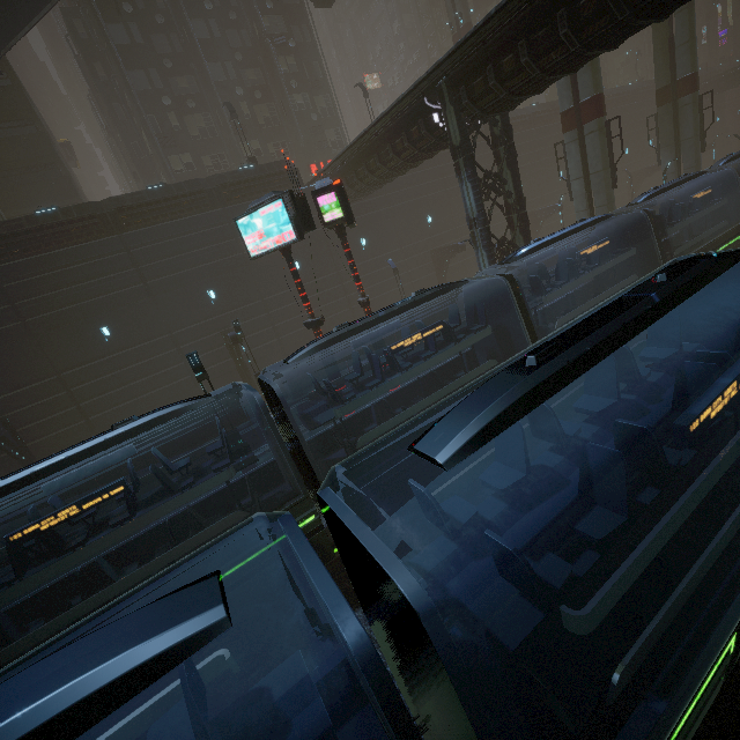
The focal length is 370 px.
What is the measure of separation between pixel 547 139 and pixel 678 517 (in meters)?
42.6

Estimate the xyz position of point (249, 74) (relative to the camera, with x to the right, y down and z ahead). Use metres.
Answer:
(-10.80, -26.40, 33.06)

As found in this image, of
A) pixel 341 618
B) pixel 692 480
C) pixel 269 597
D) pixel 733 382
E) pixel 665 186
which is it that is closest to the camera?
pixel 341 618

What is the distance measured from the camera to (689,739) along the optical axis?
13.7 feet

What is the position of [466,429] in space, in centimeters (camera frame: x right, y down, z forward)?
(89, 55, 343)

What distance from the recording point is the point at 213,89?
100ft

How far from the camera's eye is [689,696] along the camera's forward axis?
3.80 m

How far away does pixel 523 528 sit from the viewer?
15.1 feet

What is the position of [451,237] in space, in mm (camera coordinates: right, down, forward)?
(7026, -11411, 31891)

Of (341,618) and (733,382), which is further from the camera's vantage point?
(733,382)

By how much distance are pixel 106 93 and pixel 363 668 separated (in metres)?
43.7

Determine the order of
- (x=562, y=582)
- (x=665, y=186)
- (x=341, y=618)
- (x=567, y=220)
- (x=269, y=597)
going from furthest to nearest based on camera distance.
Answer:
(x=567, y=220) > (x=665, y=186) > (x=269, y=597) > (x=562, y=582) > (x=341, y=618)

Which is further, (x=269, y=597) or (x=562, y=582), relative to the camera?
(x=269, y=597)

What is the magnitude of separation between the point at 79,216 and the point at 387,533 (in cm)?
2302

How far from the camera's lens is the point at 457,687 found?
2.43m

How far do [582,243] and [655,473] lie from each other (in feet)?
75.6

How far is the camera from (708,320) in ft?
23.0

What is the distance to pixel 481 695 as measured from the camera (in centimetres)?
462

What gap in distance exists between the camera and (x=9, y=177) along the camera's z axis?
26984 mm

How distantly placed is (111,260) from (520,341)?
21.9 m

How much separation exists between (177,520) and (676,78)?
36.7 m

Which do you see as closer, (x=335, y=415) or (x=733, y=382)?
(x=733, y=382)

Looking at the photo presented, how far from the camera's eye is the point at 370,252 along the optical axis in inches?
1126
